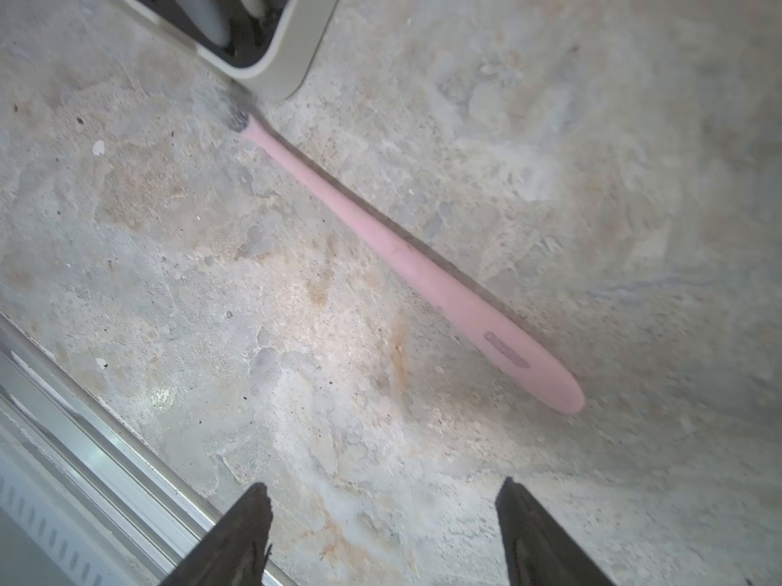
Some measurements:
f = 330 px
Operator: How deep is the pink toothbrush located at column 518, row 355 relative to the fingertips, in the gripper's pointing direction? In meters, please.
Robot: roughly 0.044 m
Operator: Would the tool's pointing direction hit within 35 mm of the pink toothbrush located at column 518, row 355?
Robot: no
